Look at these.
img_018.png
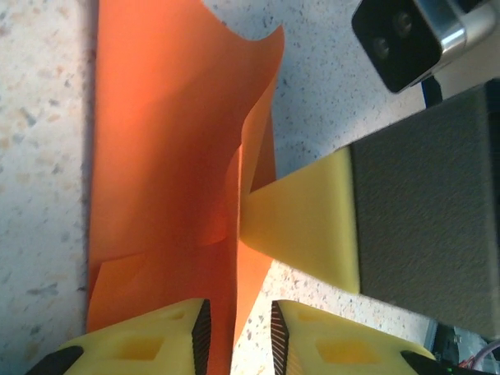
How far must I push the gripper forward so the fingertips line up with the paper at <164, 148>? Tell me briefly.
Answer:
3.7 cm from the fingertips.
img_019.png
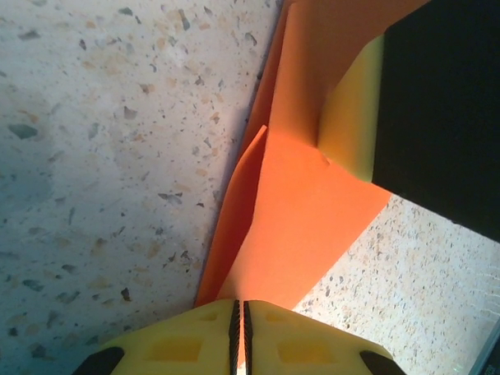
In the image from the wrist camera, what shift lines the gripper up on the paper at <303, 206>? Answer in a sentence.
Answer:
Shift it 2.2 cm to the right and 1.8 cm up.
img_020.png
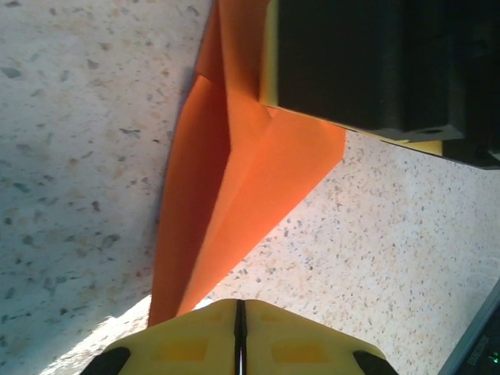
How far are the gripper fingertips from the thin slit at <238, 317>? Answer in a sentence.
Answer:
That's about 1.5 cm.
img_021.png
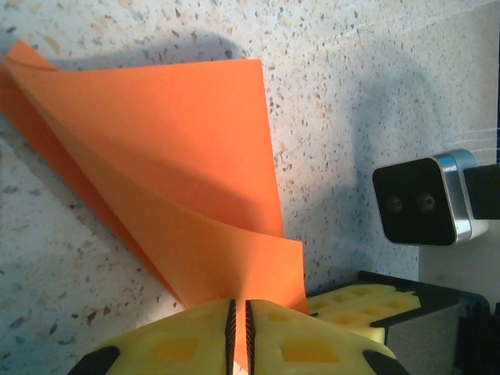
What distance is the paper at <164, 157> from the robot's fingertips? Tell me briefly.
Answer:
5.0 cm, roughly.
